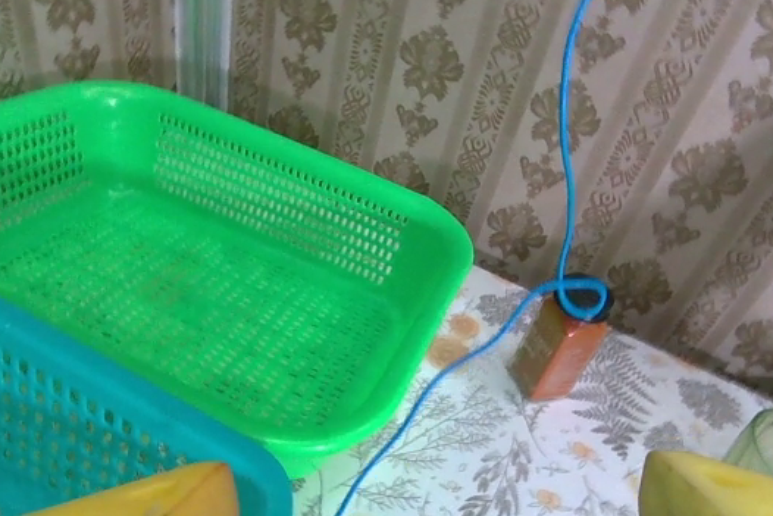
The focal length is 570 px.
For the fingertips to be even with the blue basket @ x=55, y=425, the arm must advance 15.6 centimeters.
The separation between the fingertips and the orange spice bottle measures 35.2 centimeters.
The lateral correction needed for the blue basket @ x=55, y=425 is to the left.
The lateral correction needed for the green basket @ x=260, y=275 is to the left.
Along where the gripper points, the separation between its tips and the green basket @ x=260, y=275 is 37.7 centimeters.
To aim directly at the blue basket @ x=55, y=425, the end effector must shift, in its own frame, down.
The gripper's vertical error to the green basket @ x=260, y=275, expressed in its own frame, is 14.5 centimeters down.
